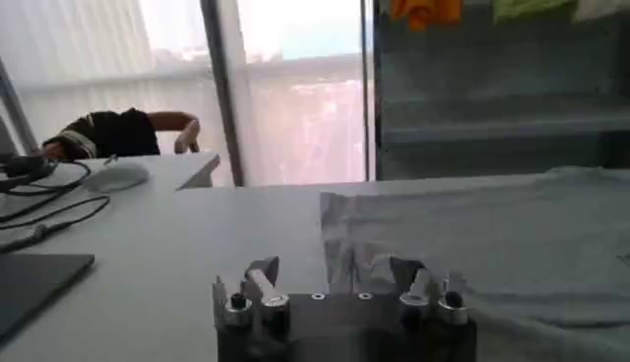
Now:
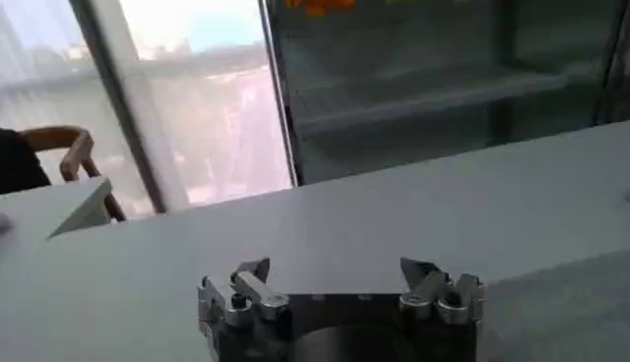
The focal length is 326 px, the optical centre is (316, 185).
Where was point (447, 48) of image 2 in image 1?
[551, 74]
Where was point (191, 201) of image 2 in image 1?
hidden
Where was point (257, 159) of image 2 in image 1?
[335, 164]
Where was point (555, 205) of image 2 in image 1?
out of view
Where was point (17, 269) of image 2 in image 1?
[157, 206]
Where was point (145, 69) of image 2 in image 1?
[249, 73]
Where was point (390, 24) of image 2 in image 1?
[490, 45]
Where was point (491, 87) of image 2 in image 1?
[600, 117]
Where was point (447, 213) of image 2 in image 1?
[528, 219]
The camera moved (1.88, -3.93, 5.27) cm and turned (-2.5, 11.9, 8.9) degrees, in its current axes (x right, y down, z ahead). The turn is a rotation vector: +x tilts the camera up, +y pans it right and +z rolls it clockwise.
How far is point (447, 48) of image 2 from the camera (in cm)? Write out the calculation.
In image 1: (551, 74)
Lens distortion: small
With the camera's turn undone = (551, 74) rotated by (2.5, -11.9, -8.9) degrees = (445, 44)
Disparity in y = 44 - 48 = -4 px, too small to triangulate
Depth ≈ 131.2 cm
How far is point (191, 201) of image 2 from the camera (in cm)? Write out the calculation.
In image 1: hidden, so can't triangulate
Depth ≈ 168.1 cm
